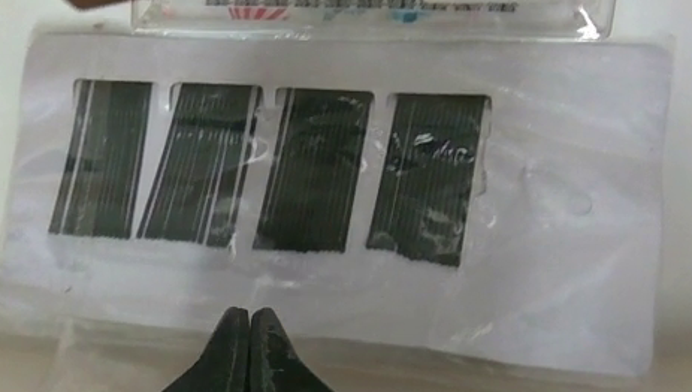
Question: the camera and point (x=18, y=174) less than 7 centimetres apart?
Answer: no

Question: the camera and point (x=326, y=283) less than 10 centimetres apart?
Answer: no

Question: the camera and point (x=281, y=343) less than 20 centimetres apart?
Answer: yes

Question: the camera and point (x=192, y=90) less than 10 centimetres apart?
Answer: no

